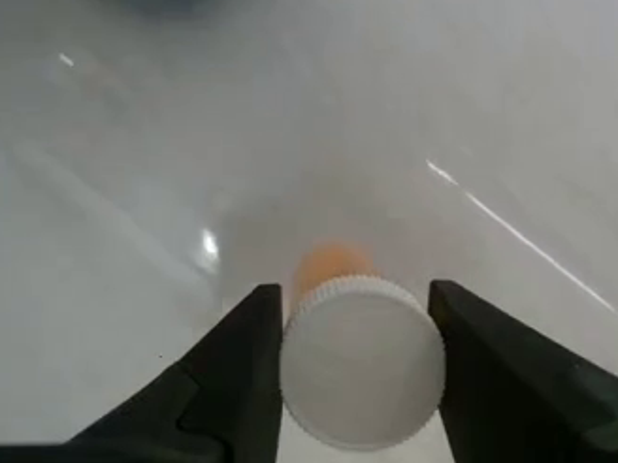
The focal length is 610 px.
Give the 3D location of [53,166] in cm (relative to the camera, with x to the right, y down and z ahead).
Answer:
(-10.1, -2.6, 24.1)

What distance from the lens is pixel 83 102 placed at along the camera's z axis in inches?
9.42

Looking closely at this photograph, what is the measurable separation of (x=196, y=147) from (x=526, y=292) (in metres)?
0.137

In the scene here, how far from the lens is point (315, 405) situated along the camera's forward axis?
92 mm

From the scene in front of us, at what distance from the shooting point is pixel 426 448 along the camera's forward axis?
0.778ft

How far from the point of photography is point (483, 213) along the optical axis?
23.2cm

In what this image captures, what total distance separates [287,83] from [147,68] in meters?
0.055

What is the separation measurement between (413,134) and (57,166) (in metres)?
0.140

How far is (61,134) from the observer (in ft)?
0.789

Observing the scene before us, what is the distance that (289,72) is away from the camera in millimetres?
234

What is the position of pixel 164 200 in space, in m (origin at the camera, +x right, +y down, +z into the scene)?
(-0.056, -0.012, 0.239)

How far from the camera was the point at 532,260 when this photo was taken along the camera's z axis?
0.231 meters

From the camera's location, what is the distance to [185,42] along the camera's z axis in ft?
0.773

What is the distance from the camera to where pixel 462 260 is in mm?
233

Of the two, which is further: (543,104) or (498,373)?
(543,104)

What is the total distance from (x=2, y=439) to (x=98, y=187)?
10.9 cm

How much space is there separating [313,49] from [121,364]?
144mm

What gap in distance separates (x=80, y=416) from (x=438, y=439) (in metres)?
0.141

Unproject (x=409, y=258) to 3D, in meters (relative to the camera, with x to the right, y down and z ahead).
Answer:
(0.038, 0.010, 0.234)

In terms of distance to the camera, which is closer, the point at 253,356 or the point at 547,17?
the point at 253,356
